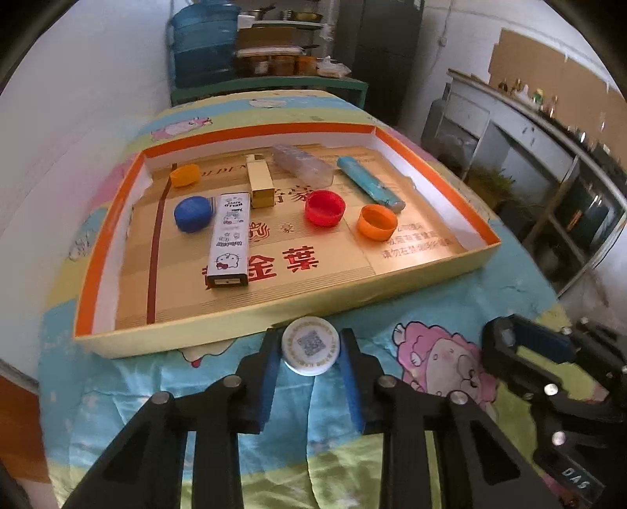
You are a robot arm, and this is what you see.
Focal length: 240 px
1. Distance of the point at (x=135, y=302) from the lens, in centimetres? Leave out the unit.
12.7
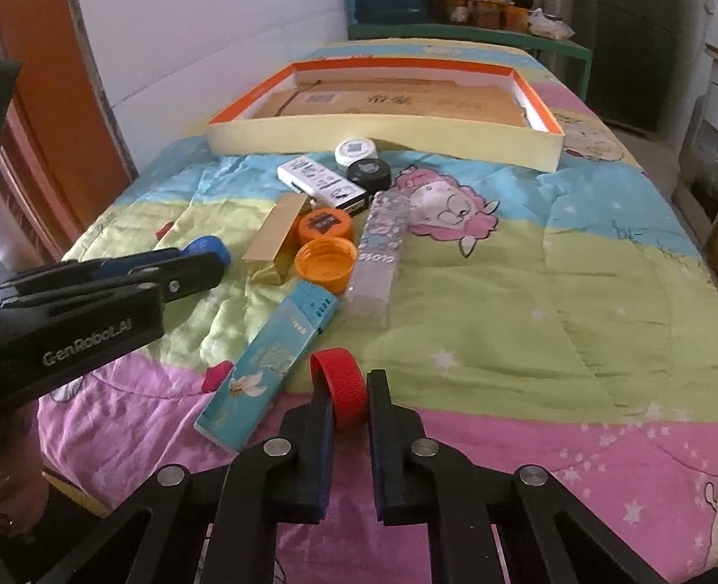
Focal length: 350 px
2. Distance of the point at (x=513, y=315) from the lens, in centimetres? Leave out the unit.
15.1
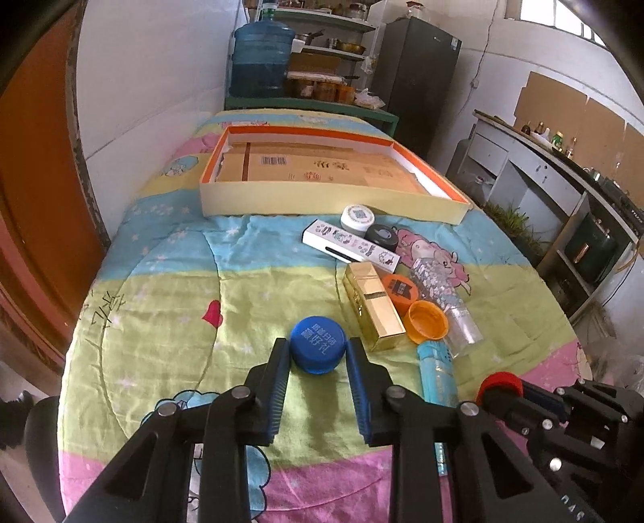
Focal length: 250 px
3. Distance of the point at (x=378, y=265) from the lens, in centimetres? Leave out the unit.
18.0
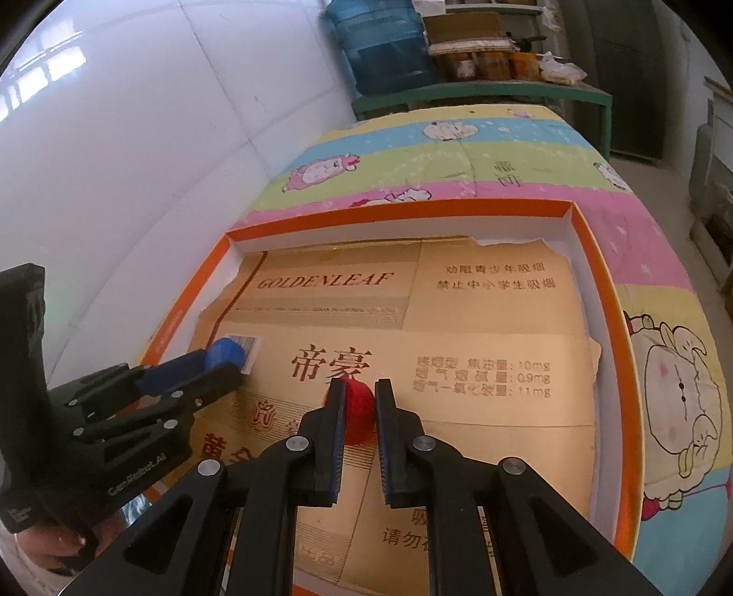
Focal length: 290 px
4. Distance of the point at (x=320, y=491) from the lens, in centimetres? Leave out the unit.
5.8
